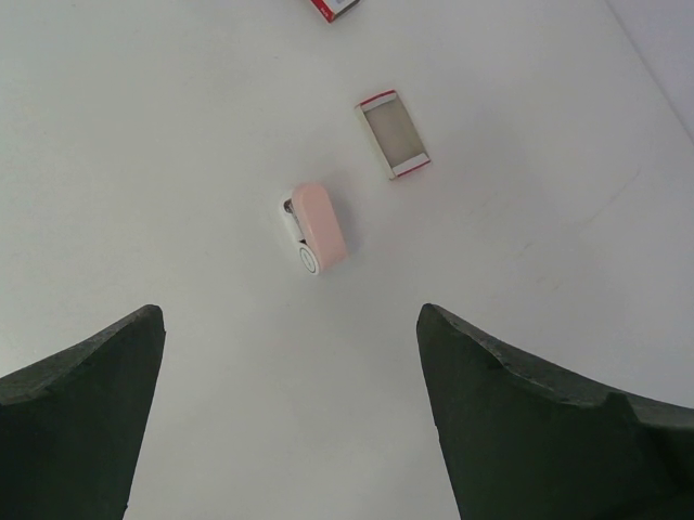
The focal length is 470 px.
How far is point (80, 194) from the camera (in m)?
0.315
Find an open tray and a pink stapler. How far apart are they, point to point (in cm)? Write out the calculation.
Open tray: at (393, 134), depth ≈ 38.8 cm
Pink stapler: at (317, 228), depth ≈ 32.4 cm
Offset in the image plane ≈ 10.6 cm
Depth offset = 38.8 − 32.4 = 6.4 cm
Distance = √(offset in the image plane² + depth offset²) = √(10.6² + 6.4²) = 12.4 cm
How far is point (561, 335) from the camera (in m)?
0.419
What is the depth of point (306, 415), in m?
0.344
